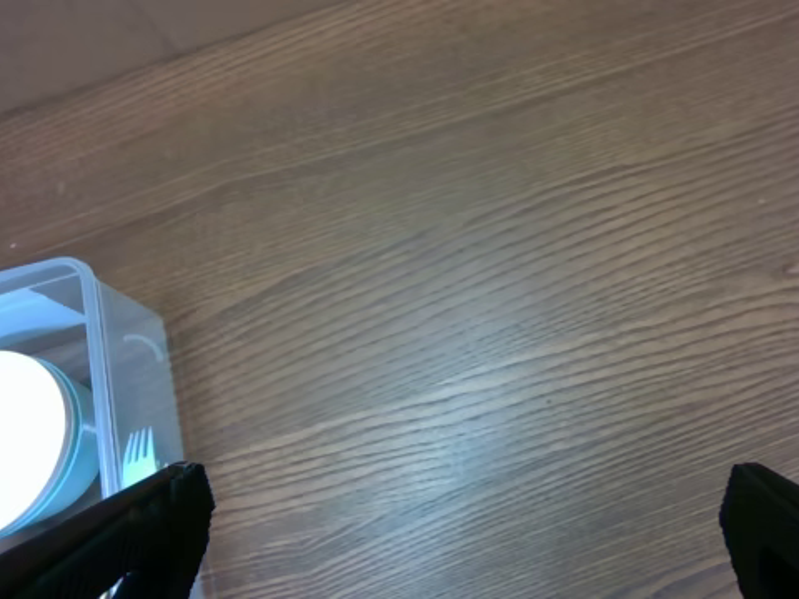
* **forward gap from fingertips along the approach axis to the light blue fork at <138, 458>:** 7.4 inches
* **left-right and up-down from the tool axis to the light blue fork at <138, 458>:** left: 7.8 inches; down: 6.2 inches
